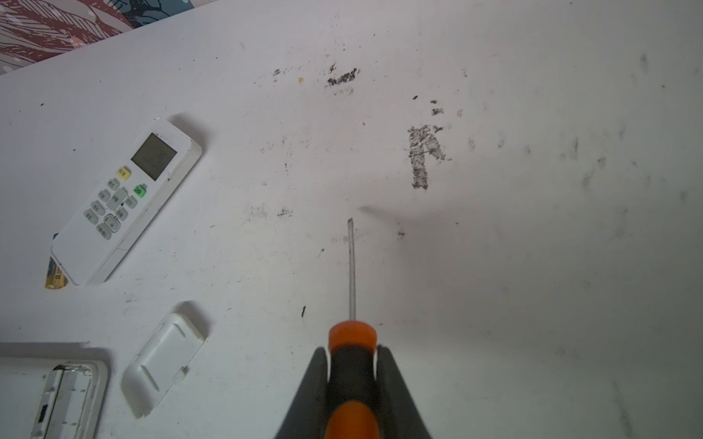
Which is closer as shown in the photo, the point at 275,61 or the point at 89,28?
the point at 275,61

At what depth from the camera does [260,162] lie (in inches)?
8.03

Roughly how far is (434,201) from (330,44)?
16.1 centimetres

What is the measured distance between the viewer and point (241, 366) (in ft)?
0.539

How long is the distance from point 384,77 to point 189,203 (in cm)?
18.2

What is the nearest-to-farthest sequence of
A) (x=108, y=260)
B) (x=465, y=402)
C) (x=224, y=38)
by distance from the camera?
(x=465, y=402)
(x=108, y=260)
(x=224, y=38)

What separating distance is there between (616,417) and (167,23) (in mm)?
466

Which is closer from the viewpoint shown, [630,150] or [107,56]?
[630,150]

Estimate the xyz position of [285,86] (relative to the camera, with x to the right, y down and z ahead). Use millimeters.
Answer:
(-57, -108, 220)

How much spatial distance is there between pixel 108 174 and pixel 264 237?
0.149 m

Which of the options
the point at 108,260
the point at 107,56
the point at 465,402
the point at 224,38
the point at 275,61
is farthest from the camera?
the point at 107,56

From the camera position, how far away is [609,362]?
0.128m

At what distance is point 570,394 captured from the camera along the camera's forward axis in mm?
128

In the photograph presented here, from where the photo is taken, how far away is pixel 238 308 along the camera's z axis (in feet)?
0.574

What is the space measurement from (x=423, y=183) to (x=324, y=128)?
8.7cm

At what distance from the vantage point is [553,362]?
0.435 ft

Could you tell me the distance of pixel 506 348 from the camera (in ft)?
0.454

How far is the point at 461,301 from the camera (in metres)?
0.148

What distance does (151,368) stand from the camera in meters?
0.173

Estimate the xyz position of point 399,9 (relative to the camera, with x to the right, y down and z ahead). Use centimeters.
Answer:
(4.1, -17.0, 21.7)

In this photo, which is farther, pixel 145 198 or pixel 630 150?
pixel 145 198

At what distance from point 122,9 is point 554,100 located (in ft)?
1.525

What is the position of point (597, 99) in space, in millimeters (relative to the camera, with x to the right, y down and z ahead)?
(158, -72, 162)
